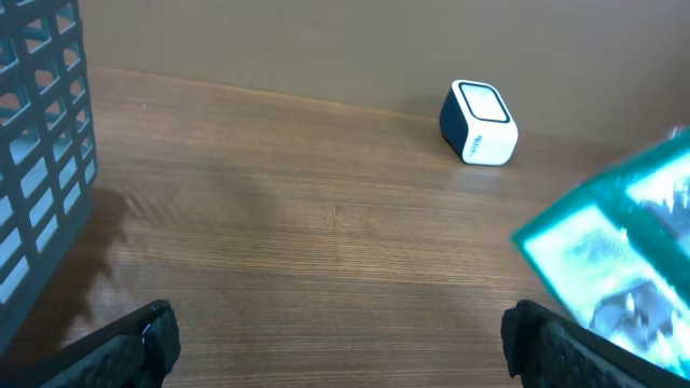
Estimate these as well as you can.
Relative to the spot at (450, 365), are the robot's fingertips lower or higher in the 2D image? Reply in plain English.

In the 2D image, the robot's fingertips appear higher than the spot at (450, 365).

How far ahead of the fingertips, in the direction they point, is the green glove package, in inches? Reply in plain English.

Looks like 4.7 inches.

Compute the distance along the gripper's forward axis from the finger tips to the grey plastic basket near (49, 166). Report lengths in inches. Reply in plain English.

Approx. 5.7 inches.

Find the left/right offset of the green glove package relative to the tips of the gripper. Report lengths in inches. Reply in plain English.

Estimate: 6.7 inches to the right.

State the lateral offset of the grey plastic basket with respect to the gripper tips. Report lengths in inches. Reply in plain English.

Roughly 7.8 inches to the left.

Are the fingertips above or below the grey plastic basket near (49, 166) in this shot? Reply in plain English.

In the shot, the fingertips are below the grey plastic basket near (49, 166).

